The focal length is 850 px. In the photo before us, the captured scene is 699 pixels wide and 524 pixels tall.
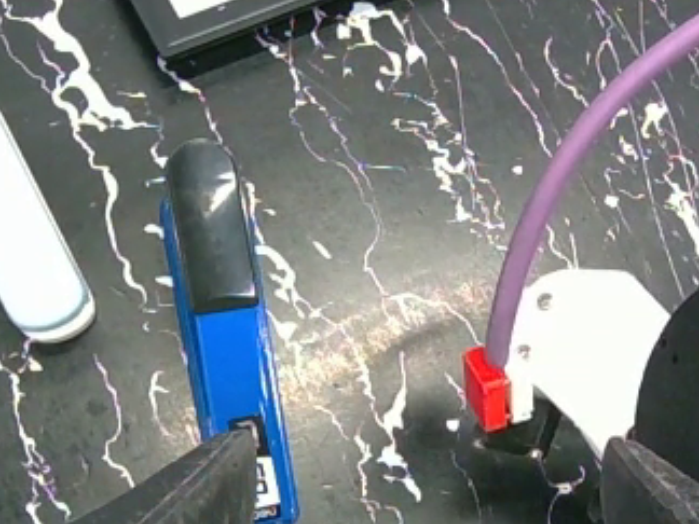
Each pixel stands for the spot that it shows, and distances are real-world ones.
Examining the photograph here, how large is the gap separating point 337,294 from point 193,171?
9.0 centimetres

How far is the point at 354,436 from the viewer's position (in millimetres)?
354

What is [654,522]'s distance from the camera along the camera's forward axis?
0.107m

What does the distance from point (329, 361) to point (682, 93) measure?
231 mm

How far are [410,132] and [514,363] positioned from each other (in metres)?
0.187

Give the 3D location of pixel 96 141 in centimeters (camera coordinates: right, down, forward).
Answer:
(-10.6, -5.0, 37.8)

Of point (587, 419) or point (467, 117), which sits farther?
point (467, 117)

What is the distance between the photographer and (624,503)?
12.4 cm

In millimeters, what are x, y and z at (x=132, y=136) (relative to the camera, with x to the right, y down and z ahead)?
(-92, -53, 382)

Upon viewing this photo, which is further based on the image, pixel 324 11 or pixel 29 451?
pixel 324 11

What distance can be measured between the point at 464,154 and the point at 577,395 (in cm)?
18.6

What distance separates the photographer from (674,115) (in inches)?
16.71

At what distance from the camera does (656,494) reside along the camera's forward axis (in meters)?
0.107

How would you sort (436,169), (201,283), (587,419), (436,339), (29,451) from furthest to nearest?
(436,169) > (436,339) > (29,451) > (201,283) > (587,419)

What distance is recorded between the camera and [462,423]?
0.362 metres

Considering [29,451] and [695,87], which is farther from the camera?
[695,87]

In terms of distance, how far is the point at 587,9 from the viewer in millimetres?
435

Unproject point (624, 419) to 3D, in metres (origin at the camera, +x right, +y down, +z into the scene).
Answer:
(0.081, 0.046, 0.240)

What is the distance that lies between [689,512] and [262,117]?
1.045ft

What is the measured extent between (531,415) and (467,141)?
0.636ft

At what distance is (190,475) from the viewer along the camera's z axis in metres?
0.119

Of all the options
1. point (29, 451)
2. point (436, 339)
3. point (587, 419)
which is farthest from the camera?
point (436, 339)

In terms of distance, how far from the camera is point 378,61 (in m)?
0.409
